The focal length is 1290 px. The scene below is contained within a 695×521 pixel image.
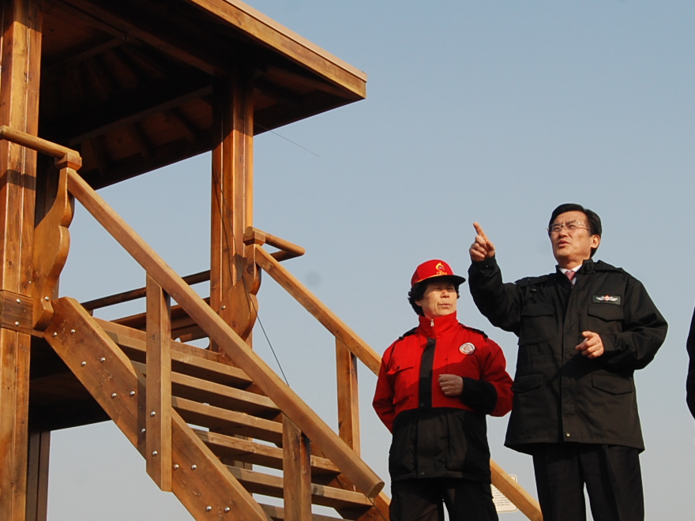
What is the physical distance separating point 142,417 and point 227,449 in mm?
592

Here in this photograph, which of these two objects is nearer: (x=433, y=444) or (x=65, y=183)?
(x=433, y=444)

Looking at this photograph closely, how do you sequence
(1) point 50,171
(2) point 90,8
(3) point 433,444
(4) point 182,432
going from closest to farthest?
(3) point 433,444 < (4) point 182,432 < (2) point 90,8 < (1) point 50,171

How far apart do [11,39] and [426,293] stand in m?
3.85

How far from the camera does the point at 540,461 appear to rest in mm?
5682

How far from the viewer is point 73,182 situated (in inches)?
338

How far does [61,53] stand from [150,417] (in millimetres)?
4534

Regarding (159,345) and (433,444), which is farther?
(159,345)

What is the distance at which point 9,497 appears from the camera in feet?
26.2

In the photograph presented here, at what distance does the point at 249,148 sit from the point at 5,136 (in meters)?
2.52

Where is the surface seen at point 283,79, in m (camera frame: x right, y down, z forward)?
(-0.53, -1.51, 10.79)

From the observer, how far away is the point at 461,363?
632 centimetres

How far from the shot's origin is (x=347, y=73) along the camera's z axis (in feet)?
35.1

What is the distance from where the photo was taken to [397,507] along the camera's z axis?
246 inches

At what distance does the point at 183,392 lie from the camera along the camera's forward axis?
8496 mm

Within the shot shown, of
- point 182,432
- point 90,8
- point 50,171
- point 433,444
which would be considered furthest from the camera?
point 50,171

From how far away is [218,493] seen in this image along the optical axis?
7.05 m

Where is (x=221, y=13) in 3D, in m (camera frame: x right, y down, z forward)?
(-0.93, -1.83, 9.57)

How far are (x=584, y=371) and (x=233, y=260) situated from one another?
193 inches

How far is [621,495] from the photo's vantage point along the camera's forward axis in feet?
18.0

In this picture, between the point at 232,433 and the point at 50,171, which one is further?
the point at 50,171

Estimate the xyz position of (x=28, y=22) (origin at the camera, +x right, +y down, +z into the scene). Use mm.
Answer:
(-2199, -1639, 8912)

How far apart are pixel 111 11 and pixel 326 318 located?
110 inches
